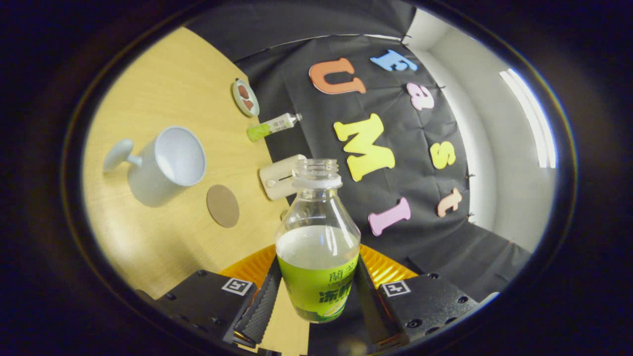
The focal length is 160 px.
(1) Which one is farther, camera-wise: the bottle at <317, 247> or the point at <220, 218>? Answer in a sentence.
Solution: Comparing how far the bottle at <317, 247> and the point at <220, 218> are from the camera, the farther is the point at <220, 218>.
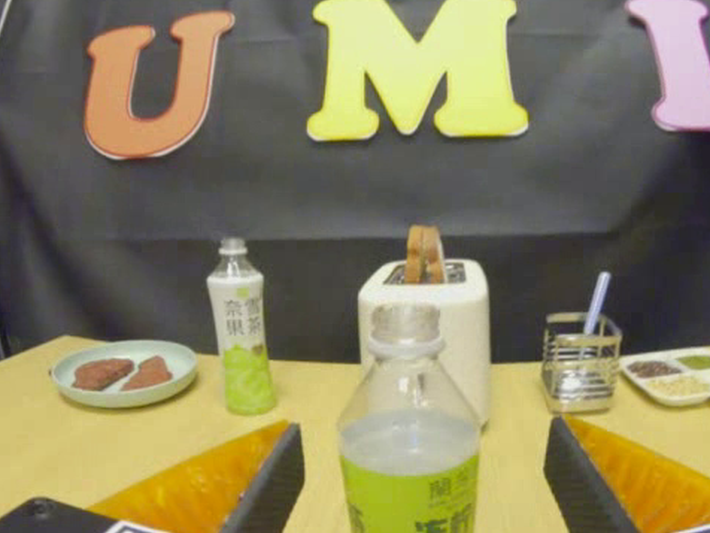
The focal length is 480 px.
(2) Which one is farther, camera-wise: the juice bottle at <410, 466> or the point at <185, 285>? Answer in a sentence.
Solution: Comparing how far the juice bottle at <410, 466> and the point at <185, 285> are from the camera, the farther is the point at <185, 285>.
